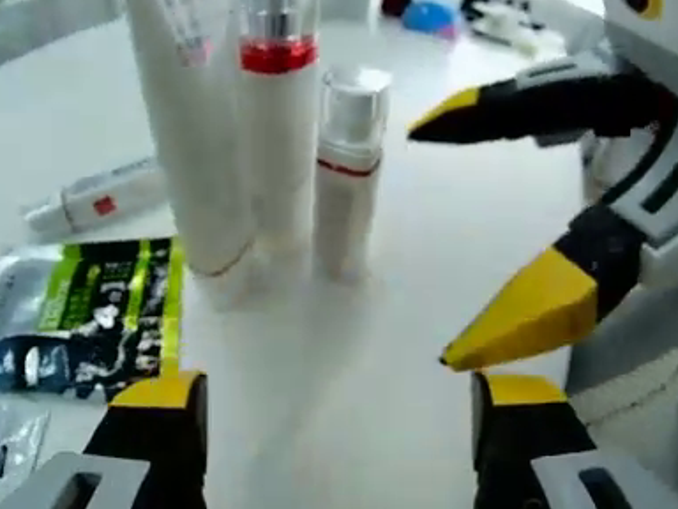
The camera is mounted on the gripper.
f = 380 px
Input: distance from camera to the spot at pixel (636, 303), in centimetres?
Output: Depth: 17.7 centimetres.
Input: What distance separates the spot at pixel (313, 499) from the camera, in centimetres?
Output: Maybe 14.0 centimetres.
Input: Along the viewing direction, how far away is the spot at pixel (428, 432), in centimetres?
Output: Roughly 16.6 centimetres from the viewpoint.
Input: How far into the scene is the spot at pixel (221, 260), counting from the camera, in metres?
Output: I'd say 0.178 metres.
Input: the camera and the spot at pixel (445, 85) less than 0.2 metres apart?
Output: no
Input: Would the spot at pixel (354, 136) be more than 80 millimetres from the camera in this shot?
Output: yes
